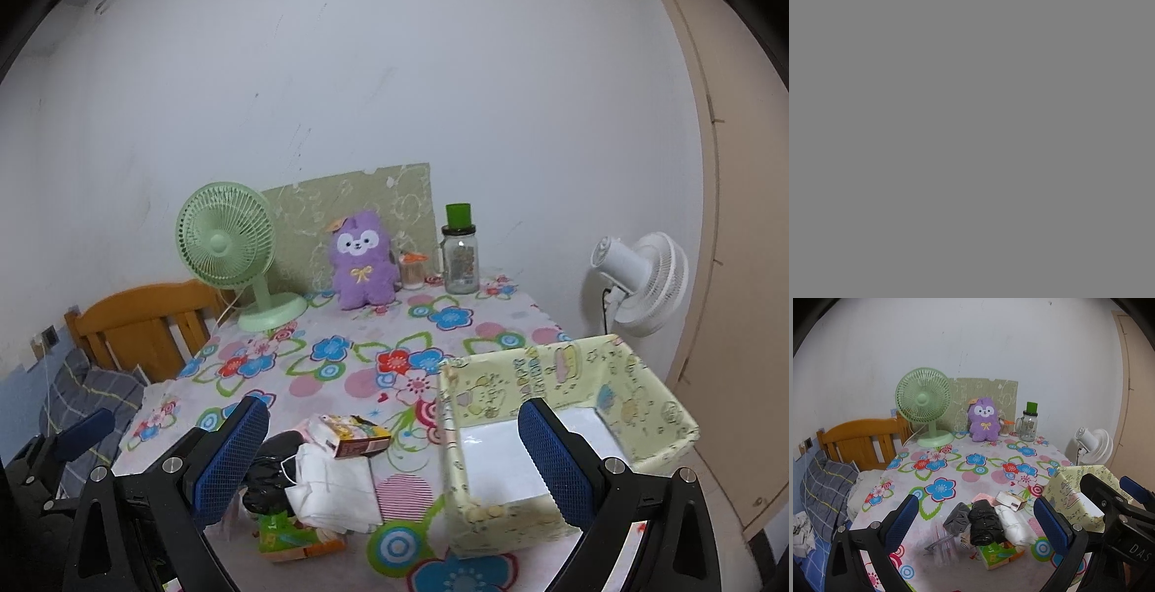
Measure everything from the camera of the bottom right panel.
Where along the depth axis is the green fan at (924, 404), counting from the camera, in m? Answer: 0.433 m
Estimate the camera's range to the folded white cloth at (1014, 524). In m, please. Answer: 0.200 m
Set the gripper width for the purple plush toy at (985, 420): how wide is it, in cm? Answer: 13.1 cm
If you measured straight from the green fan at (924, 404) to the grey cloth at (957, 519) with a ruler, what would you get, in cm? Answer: 38.5 cm
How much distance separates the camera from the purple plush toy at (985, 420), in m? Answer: 0.591 m
